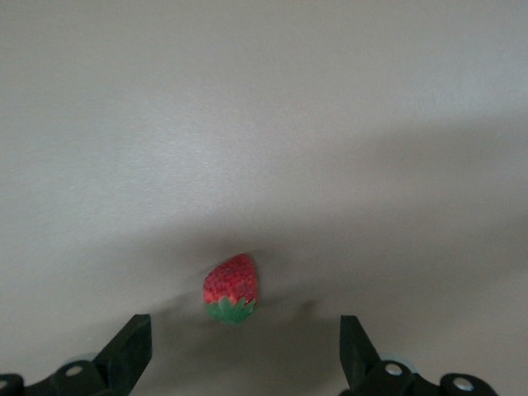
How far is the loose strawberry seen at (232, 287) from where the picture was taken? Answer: 169 millimetres.
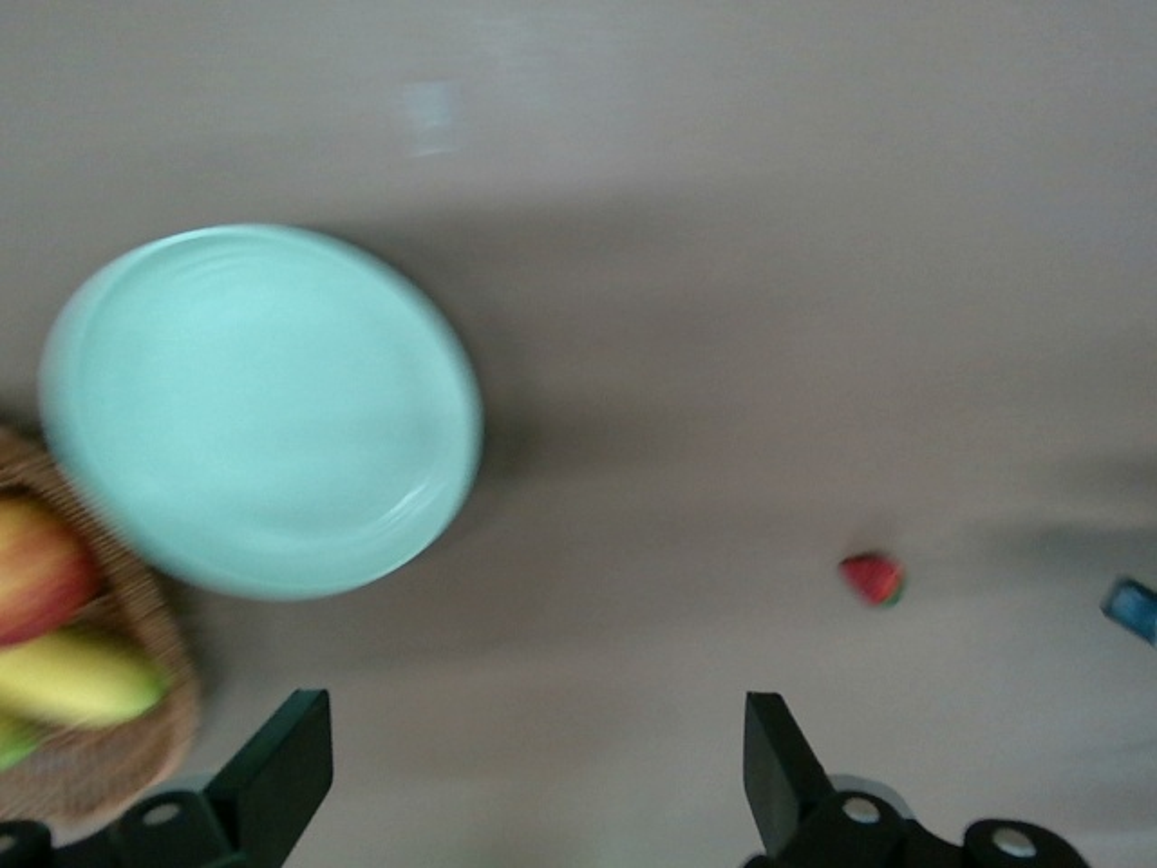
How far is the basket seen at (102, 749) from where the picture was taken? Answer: 435 millimetres.
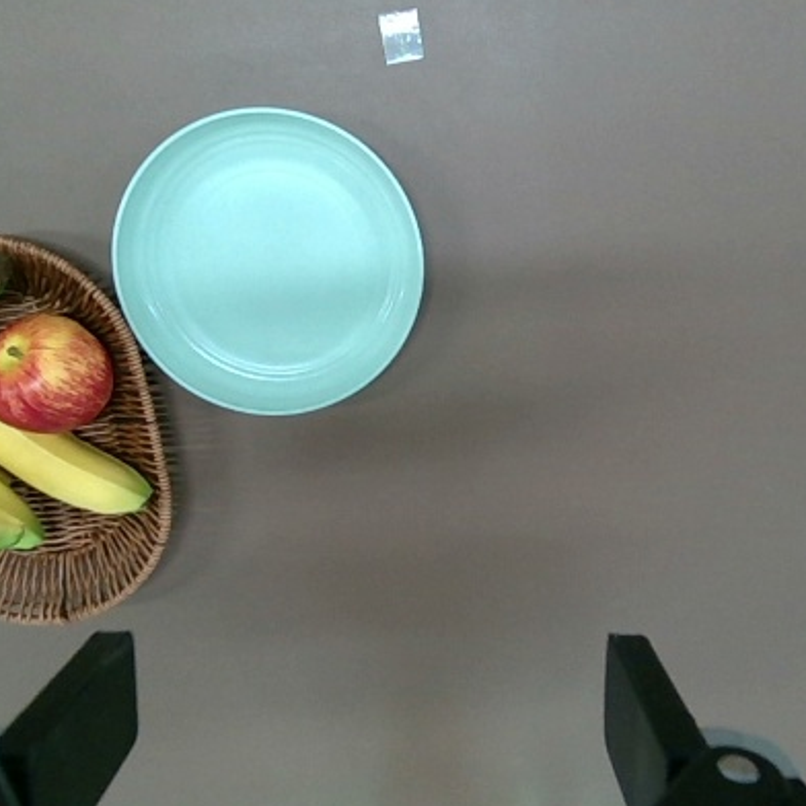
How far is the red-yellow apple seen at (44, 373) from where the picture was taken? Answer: 482 millimetres.
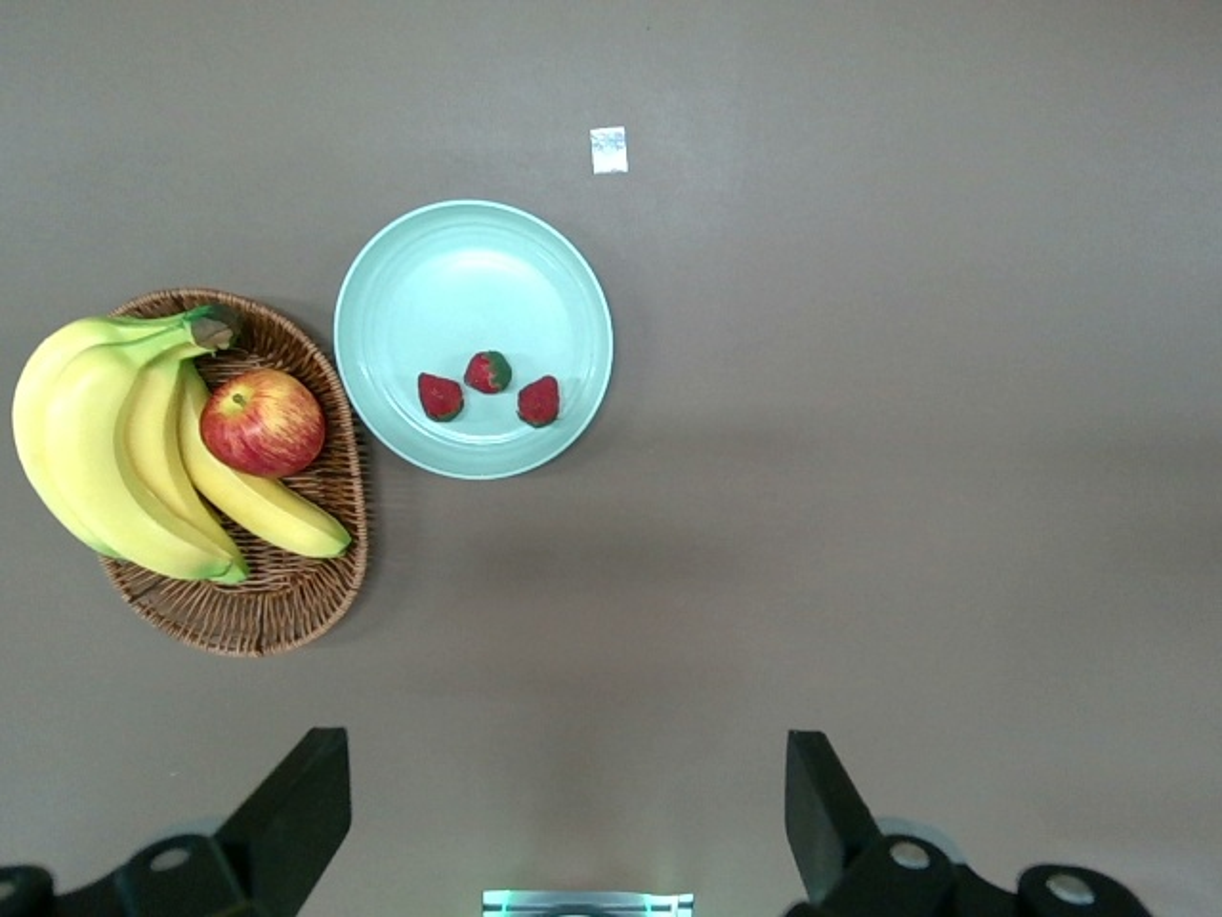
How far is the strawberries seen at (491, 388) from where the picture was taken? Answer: 532 millimetres.
